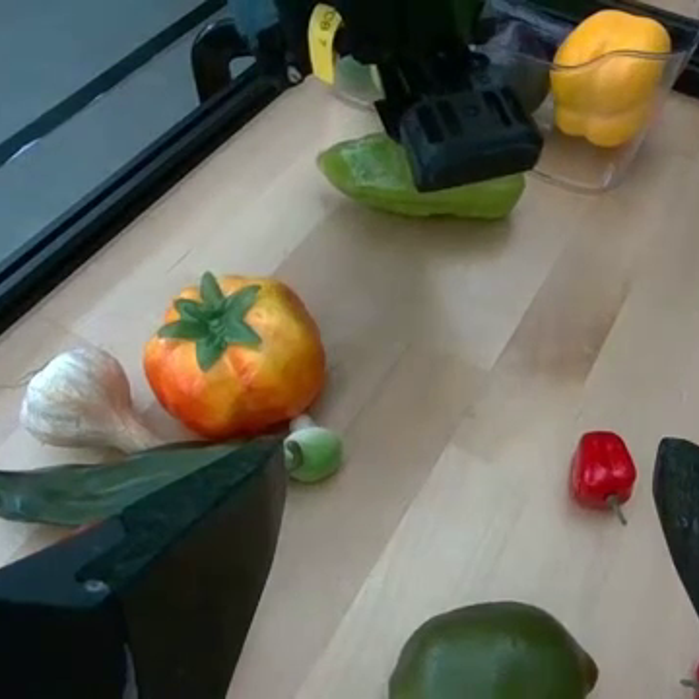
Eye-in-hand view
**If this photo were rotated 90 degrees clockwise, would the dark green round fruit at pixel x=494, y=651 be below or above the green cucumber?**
Below

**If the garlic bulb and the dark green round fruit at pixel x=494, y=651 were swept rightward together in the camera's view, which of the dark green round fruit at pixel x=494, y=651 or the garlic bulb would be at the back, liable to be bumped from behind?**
The garlic bulb

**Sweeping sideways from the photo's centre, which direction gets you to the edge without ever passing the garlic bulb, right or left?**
Right

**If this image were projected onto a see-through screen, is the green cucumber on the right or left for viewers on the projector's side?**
Left

